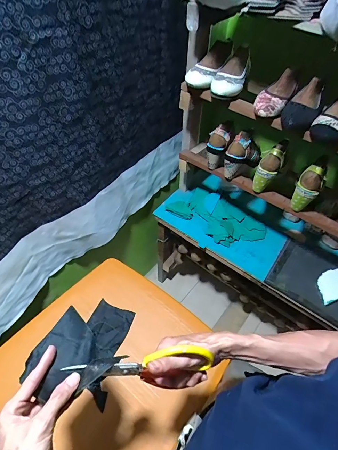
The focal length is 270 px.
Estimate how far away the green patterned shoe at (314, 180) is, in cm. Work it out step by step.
Opposite edges: (319, 166), (296, 212)
Real size across the line of sight ≈ 15.3 cm
Size in the image = √((319 − 296)² + (212 − 166)²) = 51 px
Depth = focal length × real size ÷ size in the image = 270 × 15.3 ÷ 51 = 81.0 cm
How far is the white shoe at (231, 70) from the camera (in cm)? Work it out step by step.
Opposite edges: (249, 50), (212, 94)
Real size across the line of sight ≈ 16.5 cm
Size in the image = √((249 − 212)² + (94 − 50)²) = 57 px
Depth = focal length × real size ÷ size in the image = 270 × 16.5 ÷ 57 = 78.2 cm
